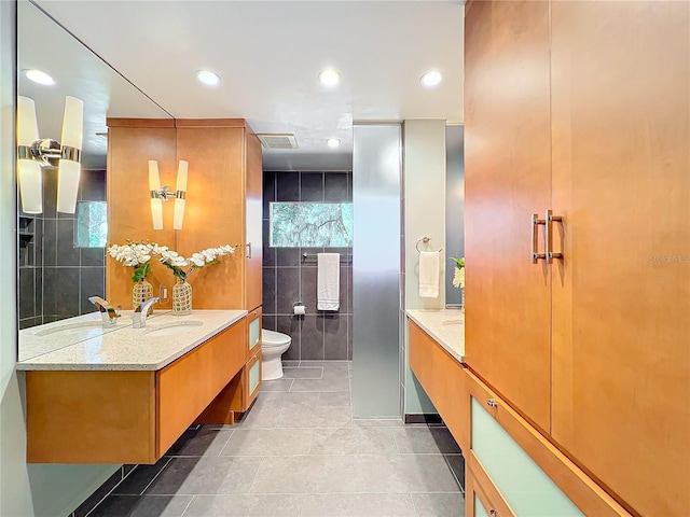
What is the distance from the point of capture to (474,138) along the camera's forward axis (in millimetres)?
1155

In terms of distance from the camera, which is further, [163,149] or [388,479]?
[163,149]

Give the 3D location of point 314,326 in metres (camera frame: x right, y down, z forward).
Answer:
(-0.38, 0.86, 3.91)

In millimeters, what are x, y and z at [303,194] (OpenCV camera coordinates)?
(-517, -800, 3891)

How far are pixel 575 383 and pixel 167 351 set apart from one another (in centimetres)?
146

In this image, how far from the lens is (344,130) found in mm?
2588

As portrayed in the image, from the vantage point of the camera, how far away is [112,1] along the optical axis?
1.28 metres

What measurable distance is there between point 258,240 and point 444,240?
62.5 inches

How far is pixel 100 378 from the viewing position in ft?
4.04

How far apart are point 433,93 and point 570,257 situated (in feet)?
5.49

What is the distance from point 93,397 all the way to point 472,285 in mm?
1554

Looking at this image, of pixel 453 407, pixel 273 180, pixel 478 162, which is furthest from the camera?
pixel 273 180

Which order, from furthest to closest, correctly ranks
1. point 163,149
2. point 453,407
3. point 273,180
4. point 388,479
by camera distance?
point 273,180, point 163,149, point 388,479, point 453,407

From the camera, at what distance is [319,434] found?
2219mm

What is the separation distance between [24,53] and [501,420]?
2.22m

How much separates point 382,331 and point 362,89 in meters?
1.74

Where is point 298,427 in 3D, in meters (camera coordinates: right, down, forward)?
(-0.35, 1.26, 2.32)

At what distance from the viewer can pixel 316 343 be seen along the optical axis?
3.90m

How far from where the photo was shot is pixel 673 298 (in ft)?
1.52

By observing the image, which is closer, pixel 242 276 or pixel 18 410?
pixel 18 410

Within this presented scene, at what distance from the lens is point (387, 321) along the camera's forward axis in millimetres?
2514

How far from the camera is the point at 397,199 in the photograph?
2508 millimetres

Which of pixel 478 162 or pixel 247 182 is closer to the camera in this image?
pixel 478 162
